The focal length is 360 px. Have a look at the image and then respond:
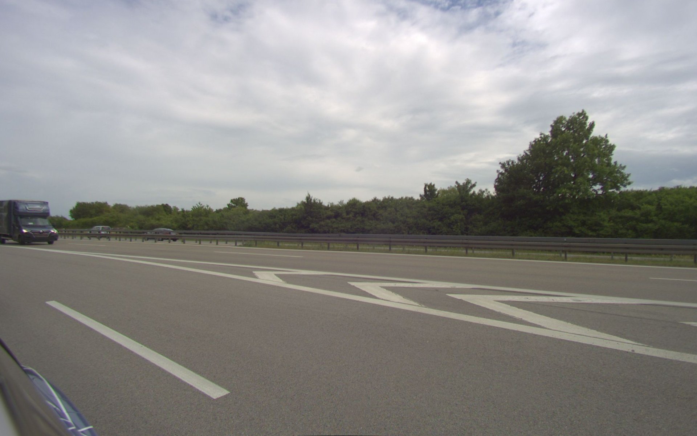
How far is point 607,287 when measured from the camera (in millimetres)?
7952

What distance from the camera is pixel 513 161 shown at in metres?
34.3

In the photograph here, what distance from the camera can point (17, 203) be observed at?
29759 millimetres

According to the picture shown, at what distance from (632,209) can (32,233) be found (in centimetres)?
4991

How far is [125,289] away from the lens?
27.2 ft

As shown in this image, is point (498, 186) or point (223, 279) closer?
point (223, 279)

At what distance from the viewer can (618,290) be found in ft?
24.6

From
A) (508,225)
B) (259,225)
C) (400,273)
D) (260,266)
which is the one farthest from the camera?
(259,225)

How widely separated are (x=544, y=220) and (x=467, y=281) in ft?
93.6

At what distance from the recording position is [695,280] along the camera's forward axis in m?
8.91

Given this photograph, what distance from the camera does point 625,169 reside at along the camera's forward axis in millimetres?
31895

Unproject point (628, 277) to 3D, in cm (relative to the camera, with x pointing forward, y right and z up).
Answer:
(951, 751, -155)

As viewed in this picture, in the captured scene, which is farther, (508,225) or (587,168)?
(508,225)

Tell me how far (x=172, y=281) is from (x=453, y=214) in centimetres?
3211

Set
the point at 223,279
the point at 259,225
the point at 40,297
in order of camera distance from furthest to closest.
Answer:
1. the point at 259,225
2. the point at 223,279
3. the point at 40,297

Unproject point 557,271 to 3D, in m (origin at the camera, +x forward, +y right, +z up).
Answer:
(10.74, 6.35, -1.59)

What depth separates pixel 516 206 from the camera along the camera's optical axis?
3344cm

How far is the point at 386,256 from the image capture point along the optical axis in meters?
16.9

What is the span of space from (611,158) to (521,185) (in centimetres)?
808

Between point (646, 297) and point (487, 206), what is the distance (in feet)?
104

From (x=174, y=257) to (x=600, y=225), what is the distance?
3248 cm

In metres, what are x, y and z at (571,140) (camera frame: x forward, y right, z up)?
(31.48, 19.82, 6.41)

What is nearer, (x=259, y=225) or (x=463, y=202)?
(x=463, y=202)
